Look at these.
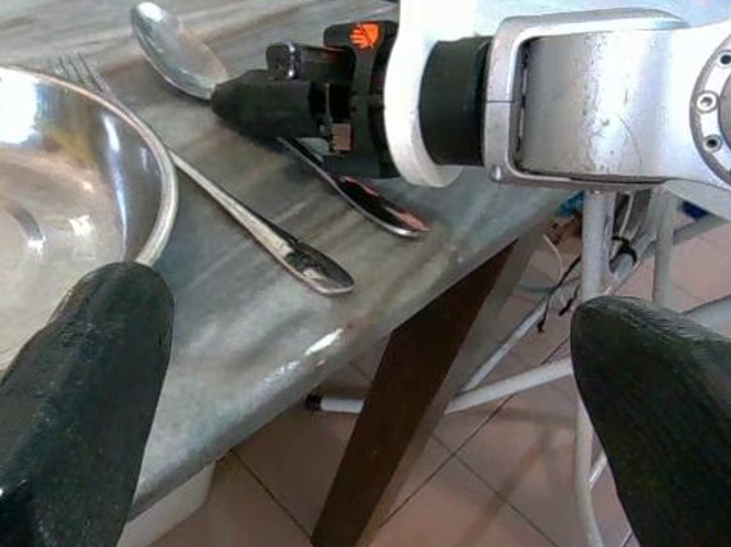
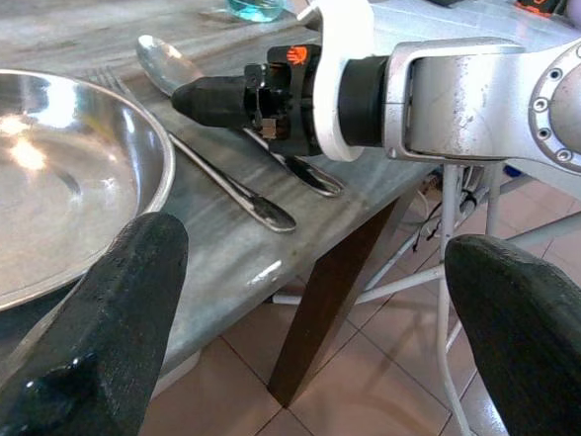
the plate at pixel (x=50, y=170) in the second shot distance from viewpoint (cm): 20.7
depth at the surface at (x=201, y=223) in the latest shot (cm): 20.1
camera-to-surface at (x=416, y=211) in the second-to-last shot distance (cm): 26.6
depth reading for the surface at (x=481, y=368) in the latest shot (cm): 8.5
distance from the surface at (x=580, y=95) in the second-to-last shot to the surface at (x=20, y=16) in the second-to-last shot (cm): 29.1
